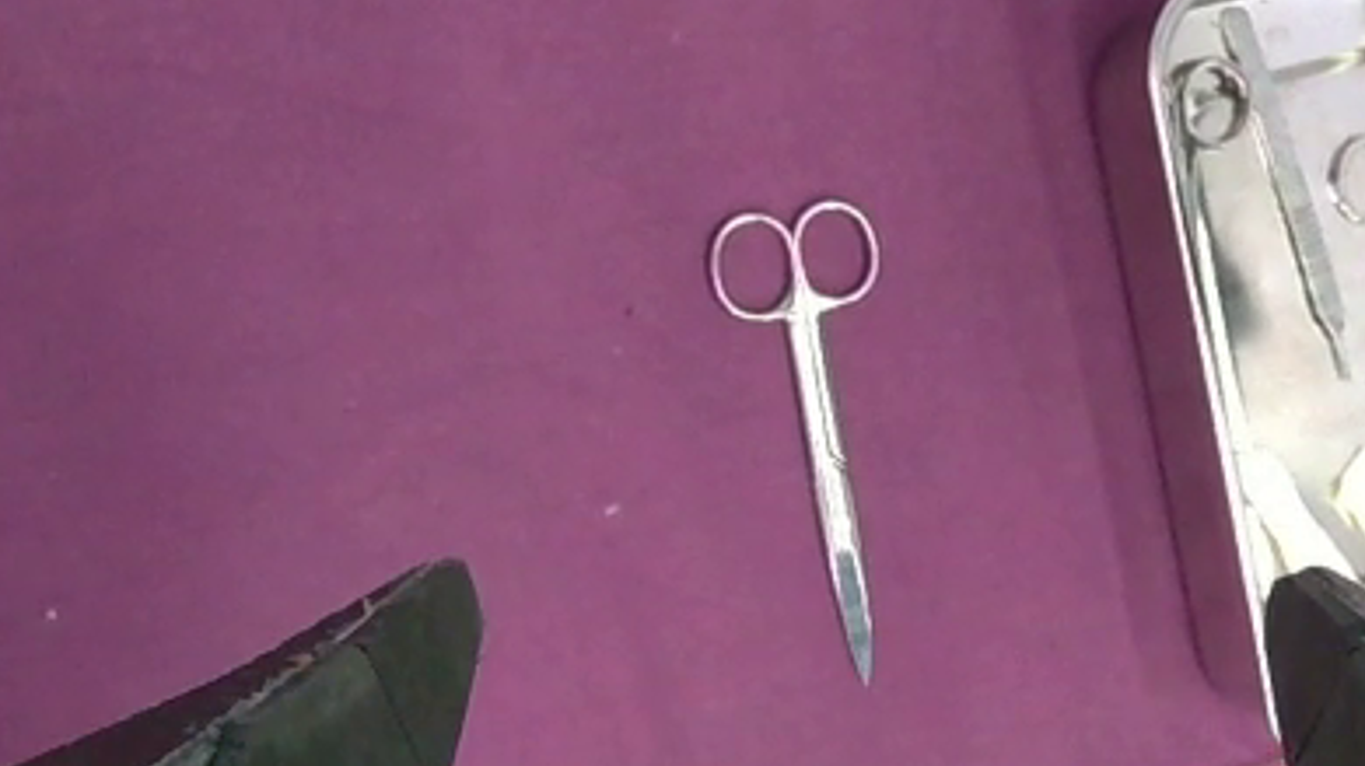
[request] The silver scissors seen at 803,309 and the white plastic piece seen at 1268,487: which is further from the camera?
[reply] white plastic piece
